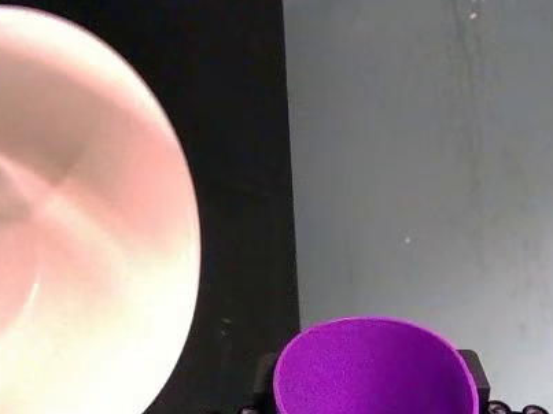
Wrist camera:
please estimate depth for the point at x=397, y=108 31.3 in.
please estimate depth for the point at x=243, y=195 17.0 in.
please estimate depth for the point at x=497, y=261 27.5 in.
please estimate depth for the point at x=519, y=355 26.3 in.
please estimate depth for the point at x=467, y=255 28.2 in.
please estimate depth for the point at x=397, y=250 30.0 in.
